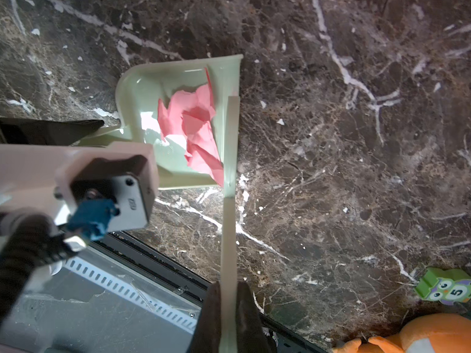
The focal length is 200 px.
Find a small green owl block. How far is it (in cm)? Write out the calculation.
Position in the image: (447, 288)
Edges: (446, 304), (448, 269)
Span in pixels = √((448 - 446)² + (304 - 269)²) = 35 px
Actual span ≈ 5.4 cm
Distance from the camera = focal length × actual span / span in pixels = 200 × 5.4 / 35 = 30.9 cm
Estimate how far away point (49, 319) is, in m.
0.399
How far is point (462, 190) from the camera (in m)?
0.261
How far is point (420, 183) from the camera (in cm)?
26.0
